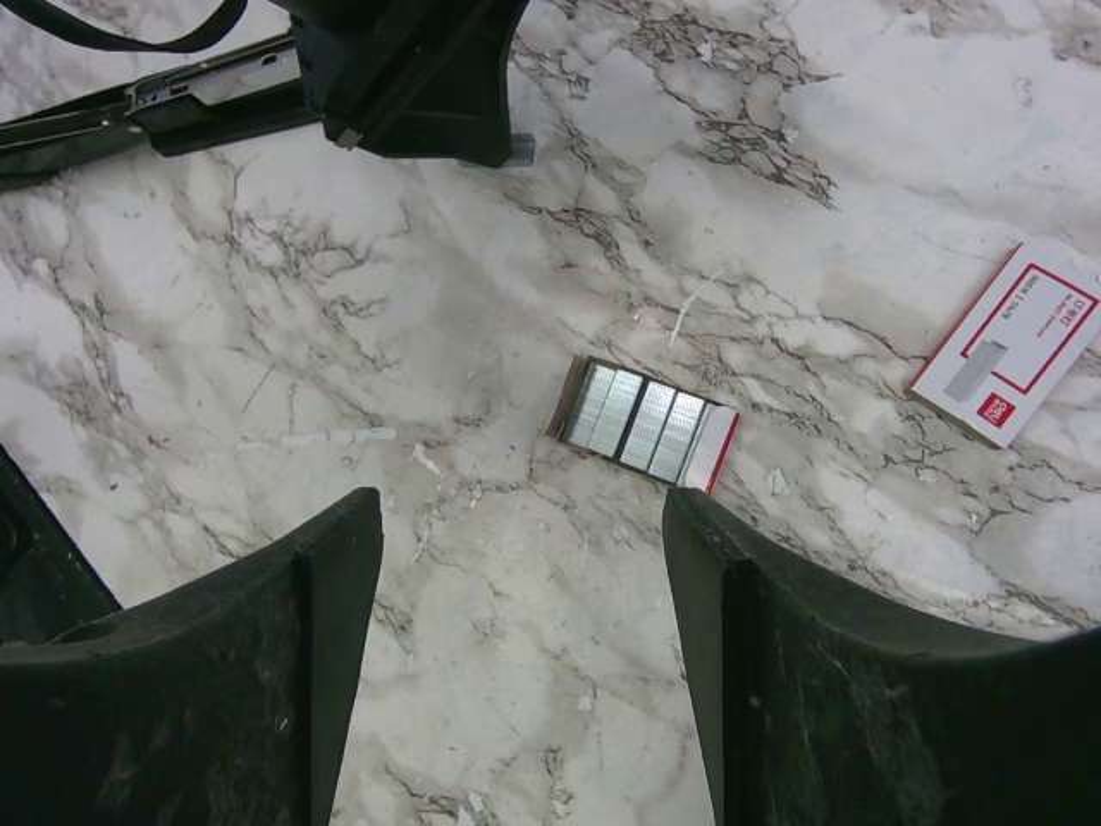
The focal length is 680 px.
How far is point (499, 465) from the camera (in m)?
0.31
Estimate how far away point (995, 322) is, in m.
0.25
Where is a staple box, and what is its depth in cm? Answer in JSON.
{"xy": [639, 419], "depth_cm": 28.3}
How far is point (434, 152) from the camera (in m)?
0.28
